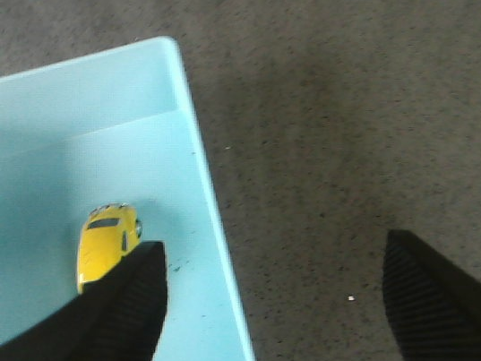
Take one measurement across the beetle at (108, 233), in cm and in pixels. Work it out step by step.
Actual size ≈ 6.5 cm
Edges: (77, 263), (135, 209)
Apparent size = sqrt((135 - 77)^2 + (263 - 209)^2) = 79 px
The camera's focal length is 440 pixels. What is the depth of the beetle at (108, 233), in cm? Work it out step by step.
Distance = focal length * actual size / apparent size = 440 * 6.5 / 79 = 36.2 cm
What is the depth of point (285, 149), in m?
0.45
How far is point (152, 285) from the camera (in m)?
0.10
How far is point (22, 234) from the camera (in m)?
0.40
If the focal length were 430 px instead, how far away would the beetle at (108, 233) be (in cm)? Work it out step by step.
Distance = focal length * actual size / apparent size = 430 * 6.5 / 79 = 35.4 cm
